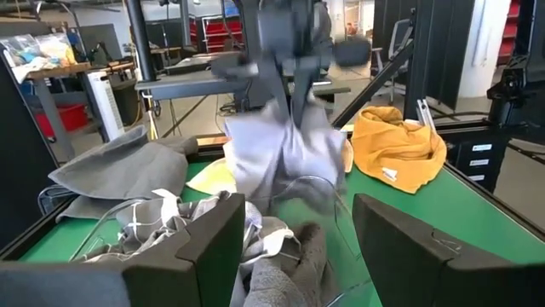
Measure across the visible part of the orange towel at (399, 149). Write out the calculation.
Actual span ≈ 18.2 cm
Endpoints: (354, 127), (439, 170)
Span in the image = √((439 − 354)² + (170 − 127)²) = 95 px
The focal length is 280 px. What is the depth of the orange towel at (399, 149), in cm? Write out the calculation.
Depth = focal length × actual span / span in the image = 280 × 18.2 / 95 = 53.6 cm
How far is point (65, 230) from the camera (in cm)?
44.9
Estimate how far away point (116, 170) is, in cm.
53.4
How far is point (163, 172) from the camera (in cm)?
50.7
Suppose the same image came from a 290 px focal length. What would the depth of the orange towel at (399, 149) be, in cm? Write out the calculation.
Depth = focal length × actual span / span in the image = 290 × 18.2 / 95 = 55.6 cm
